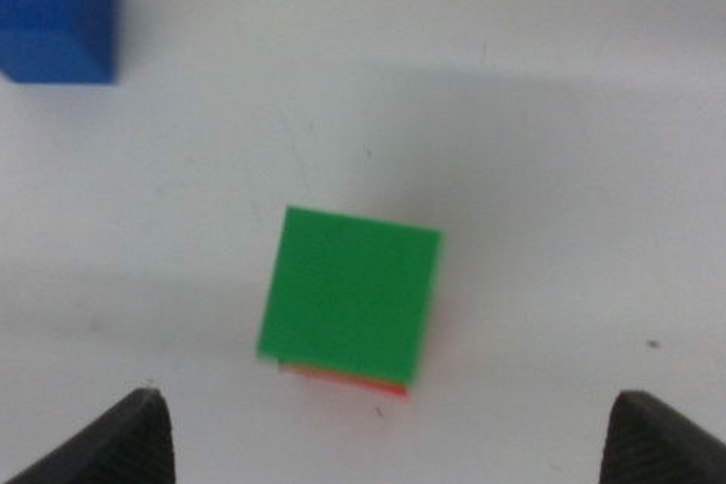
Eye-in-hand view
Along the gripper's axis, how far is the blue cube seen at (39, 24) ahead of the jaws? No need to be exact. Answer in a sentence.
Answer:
The blue cube seen at (39, 24) lies ahead of the gripper tips, along the gripper axis, by 20 cm.
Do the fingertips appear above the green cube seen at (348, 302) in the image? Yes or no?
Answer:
No.
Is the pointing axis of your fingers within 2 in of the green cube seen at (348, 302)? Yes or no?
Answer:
yes
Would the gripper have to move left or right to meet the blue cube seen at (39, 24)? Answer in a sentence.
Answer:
Relative to the gripper, the blue cube seen at (39, 24) is on the left.
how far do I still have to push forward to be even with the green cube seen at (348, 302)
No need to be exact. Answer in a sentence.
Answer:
Moving straight along its axis, the tool tip reaches the level of the green cube seen at (348, 302) after 10 cm.
